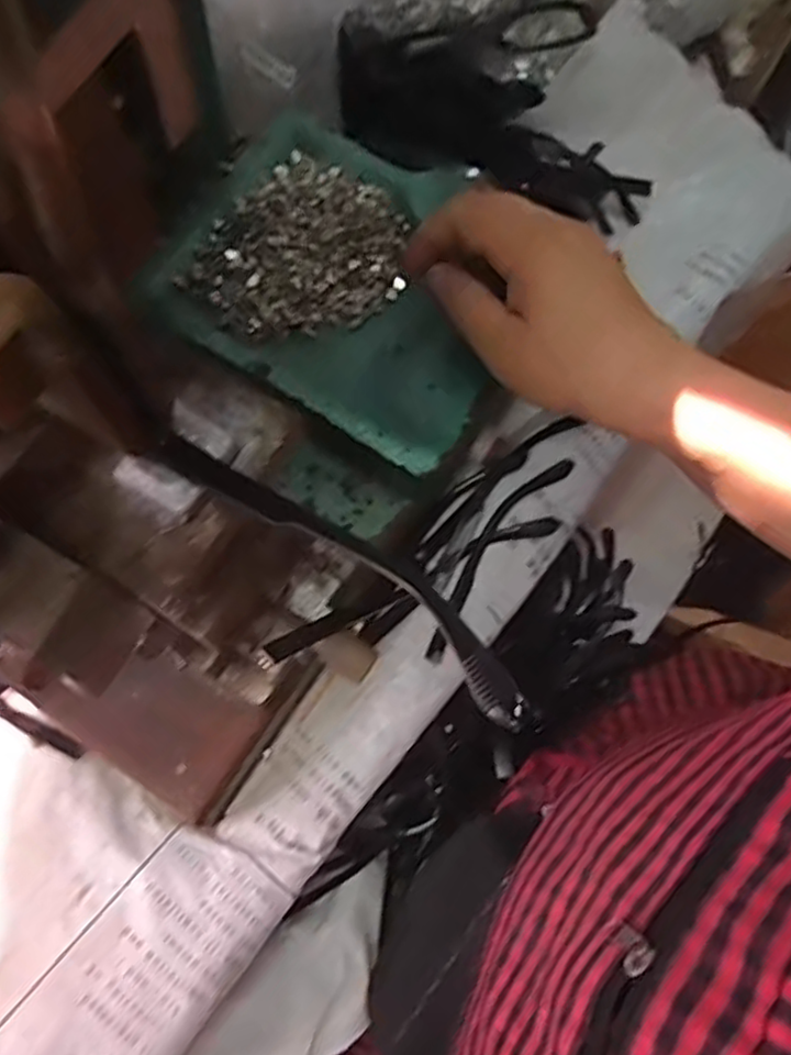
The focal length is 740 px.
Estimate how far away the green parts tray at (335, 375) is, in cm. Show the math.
Endpoints: (175, 236), (472, 417)
Actual size ≈ 19.7 cm
Size in the image = √((472 − 175)² + (417 − 236)²) = 348 px
Distance from the camera = focal length × actual size ÷ size in the image = 740 × 19.7 ÷ 348 = 41.9 cm
